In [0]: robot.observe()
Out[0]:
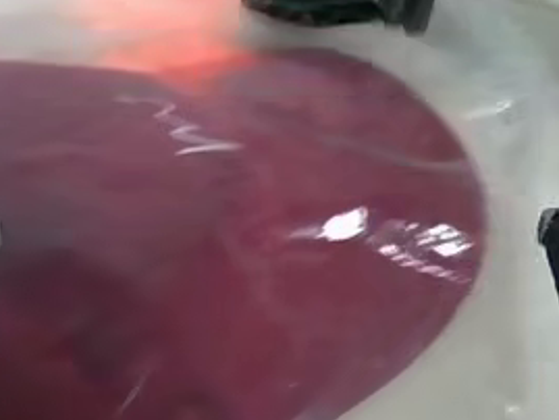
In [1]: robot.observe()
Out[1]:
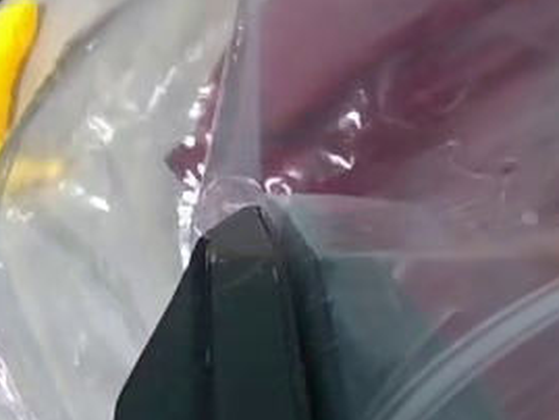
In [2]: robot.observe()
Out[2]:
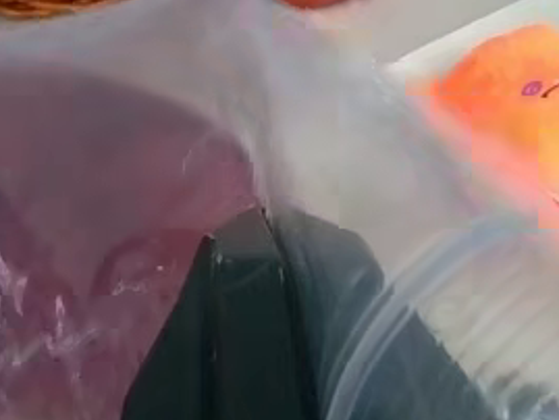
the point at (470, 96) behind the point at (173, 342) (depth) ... 8.4 inches.
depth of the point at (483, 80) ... 11.3 inches.
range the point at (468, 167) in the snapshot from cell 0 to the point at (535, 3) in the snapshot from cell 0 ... 6.2 inches.
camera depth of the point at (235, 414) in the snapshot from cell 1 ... 2.6 inches.
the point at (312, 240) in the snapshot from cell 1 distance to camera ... 3.6 inches.
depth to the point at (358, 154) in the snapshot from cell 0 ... 10.1 inches.
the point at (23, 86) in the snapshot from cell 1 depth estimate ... 19.6 inches.
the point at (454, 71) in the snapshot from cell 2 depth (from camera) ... 11.8 inches.
